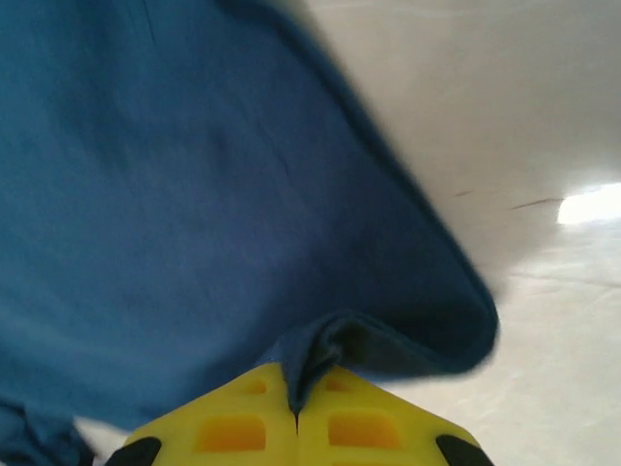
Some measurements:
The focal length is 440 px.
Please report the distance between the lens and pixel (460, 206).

From the viewpoint of this photo, pixel (460, 206) is 8.7 cm away.

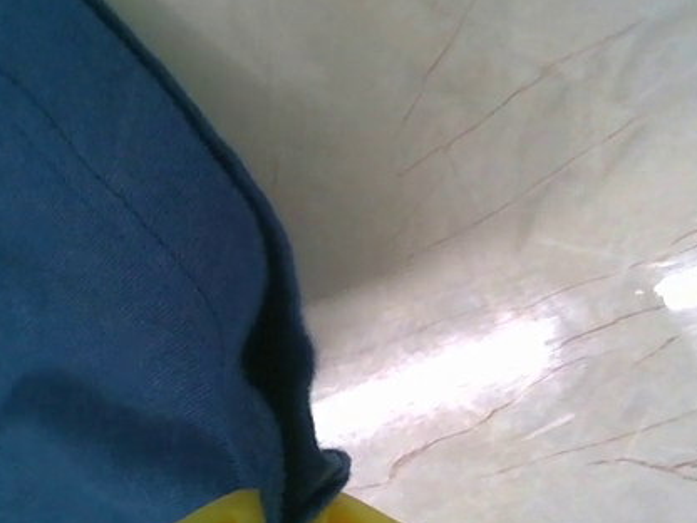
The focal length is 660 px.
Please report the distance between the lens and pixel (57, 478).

From the viewpoint of this photo, pixel (57, 478) is 13.9 cm away.

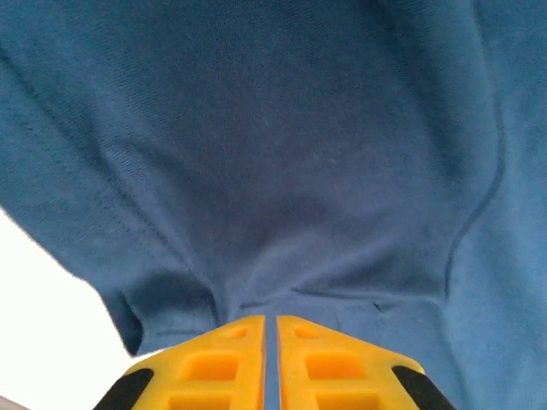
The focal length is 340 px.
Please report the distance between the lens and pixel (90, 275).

From the viewpoint of this photo, pixel (90, 275) is 11.2 cm away.

